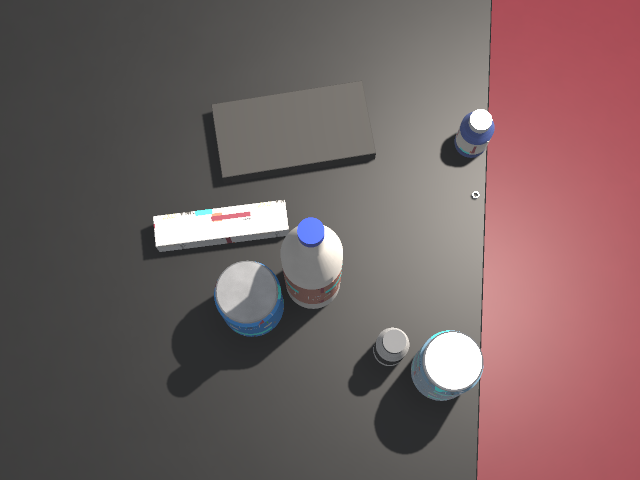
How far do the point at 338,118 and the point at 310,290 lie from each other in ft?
0.966

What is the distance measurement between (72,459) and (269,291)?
0.359 metres

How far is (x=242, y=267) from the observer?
1223 mm

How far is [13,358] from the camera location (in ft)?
4.320

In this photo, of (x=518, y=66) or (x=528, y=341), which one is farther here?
(x=518, y=66)

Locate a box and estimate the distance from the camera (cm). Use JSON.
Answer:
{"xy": [293, 131], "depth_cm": 136.1}

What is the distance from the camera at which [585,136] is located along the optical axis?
2.253 m

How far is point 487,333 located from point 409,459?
0.902 m

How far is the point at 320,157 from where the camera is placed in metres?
1.352

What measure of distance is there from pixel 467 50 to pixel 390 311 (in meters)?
0.408

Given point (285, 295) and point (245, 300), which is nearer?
point (245, 300)

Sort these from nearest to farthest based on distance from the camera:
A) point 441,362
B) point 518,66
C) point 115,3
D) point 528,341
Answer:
1. point 441,362
2. point 115,3
3. point 528,341
4. point 518,66

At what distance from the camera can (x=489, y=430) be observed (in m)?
2.099

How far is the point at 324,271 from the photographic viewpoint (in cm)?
113.6

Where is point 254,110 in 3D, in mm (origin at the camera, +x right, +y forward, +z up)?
(-93, 1368, 184)

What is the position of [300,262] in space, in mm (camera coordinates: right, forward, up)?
(-23, 1121, -26)

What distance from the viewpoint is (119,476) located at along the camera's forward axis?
128.1 centimetres

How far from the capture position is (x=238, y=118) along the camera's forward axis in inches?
53.75
